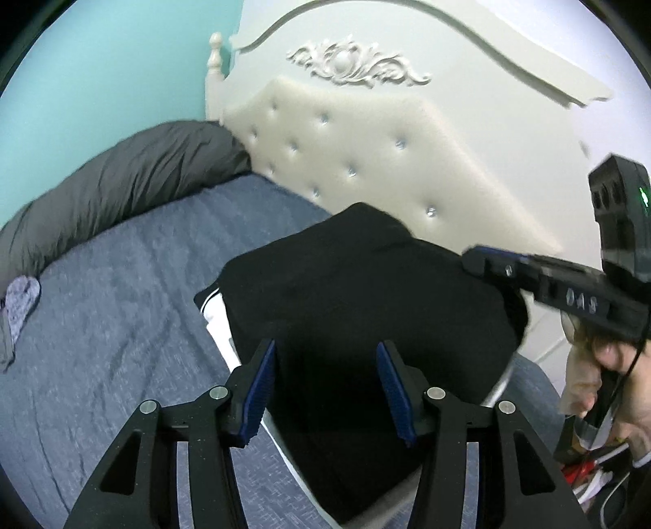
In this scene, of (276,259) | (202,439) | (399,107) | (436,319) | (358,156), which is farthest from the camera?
(358,156)

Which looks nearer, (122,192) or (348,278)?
(348,278)

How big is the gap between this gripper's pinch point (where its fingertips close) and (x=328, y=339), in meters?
0.023

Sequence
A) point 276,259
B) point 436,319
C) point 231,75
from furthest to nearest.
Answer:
point 231,75, point 276,259, point 436,319

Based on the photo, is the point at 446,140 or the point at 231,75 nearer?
the point at 446,140

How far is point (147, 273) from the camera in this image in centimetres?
45.7

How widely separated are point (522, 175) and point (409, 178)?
21.4 cm

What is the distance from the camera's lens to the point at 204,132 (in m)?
0.627

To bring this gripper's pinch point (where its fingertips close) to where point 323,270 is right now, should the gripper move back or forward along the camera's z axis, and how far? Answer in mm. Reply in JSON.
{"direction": "forward", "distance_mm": 65}

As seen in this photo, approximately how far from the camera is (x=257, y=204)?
0.639 metres

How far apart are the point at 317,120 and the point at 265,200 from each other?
10.22 inches

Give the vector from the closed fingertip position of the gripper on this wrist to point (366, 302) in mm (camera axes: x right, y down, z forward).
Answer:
(29, -18, 41)

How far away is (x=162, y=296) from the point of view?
0.424m

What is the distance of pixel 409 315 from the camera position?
0.163 m

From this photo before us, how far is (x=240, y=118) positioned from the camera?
681 millimetres

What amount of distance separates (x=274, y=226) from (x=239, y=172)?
0.955ft

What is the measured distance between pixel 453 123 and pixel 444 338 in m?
0.371

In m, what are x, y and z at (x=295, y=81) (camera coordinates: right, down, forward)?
(-0.075, -0.490, 0.483)

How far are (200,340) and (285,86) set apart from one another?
621 mm

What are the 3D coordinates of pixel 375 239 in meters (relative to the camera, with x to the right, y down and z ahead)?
(0.043, -0.033, 0.215)

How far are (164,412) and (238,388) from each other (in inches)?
1.13

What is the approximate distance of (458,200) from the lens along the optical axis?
381mm

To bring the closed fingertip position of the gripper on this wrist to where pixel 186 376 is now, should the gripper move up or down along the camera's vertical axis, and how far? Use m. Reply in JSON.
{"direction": "down", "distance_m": 0.121}

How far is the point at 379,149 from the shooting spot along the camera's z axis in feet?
1.441

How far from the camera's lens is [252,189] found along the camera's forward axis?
27.01 inches

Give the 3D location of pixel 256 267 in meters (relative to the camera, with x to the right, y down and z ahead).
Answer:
(-0.061, -0.009, 0.215)

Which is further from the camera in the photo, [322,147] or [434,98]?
[322,147]
